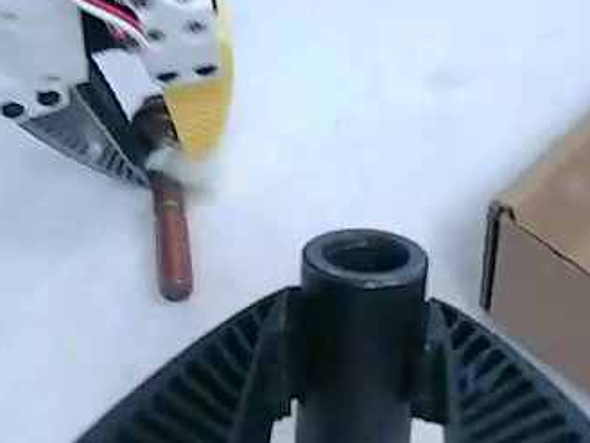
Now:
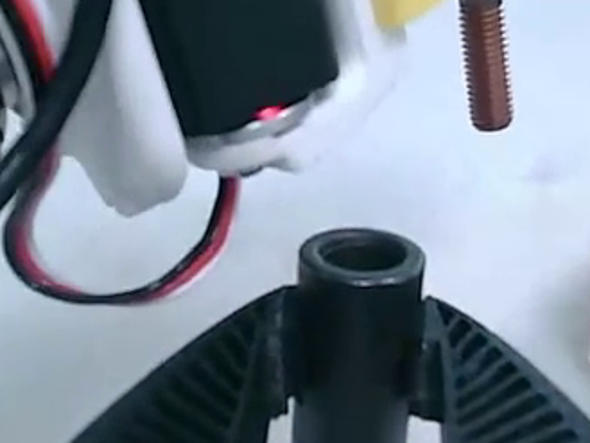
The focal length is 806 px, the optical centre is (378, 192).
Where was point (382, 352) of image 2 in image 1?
moved
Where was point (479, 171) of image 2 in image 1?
[383, 78]
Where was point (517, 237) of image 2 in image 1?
[418, 158]
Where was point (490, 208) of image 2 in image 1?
[393, 124]
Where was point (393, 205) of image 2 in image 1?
[297, 121]
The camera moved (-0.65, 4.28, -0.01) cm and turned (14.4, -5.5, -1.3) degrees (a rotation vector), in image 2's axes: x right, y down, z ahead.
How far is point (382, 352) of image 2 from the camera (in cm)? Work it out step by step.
Same point in image 1: it moved, so can't triangulate
Depth ≈ 12.1 cm
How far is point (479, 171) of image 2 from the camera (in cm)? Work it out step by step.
Same point in image 1: (383, 78)
Lens distortion: small
With the camera's turn undone = (383, 78) rotated by (-14.4, 5.5, 1.3) degrees = (461, 283)
Parallax in y = 283 - 171 = 112 px
Pixels from centre = 283 - 192 = 91 px
Depth = (focal length · move down - pixels from centre · move ahead) / parallax = (806 · 4.28 - 91 · (-0.01)) / 112 = (3449.68 - (-0.91)) / 112 = 3450.59 / 112 = 30.8 cm
